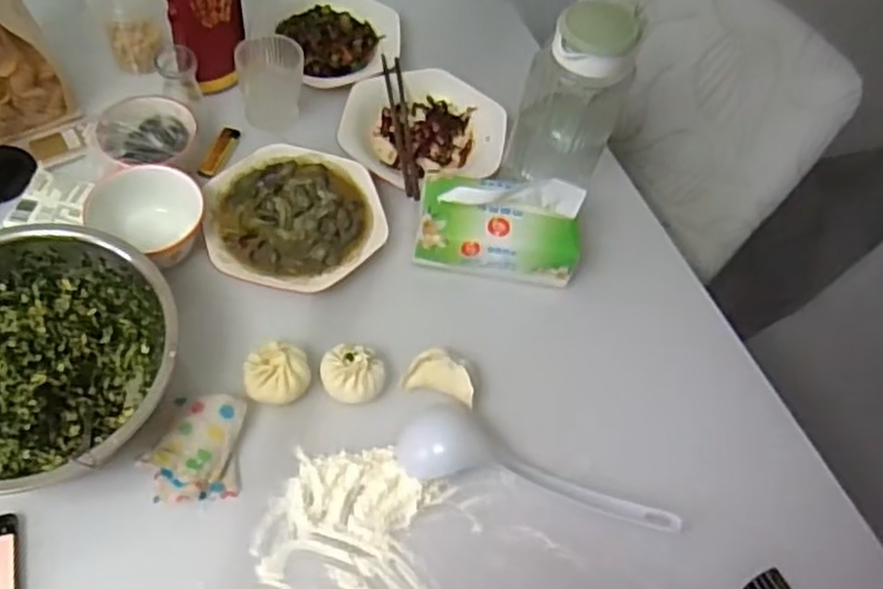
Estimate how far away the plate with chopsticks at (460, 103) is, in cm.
95.7
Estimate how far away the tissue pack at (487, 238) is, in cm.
83.4
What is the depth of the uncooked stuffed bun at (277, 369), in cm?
75.2
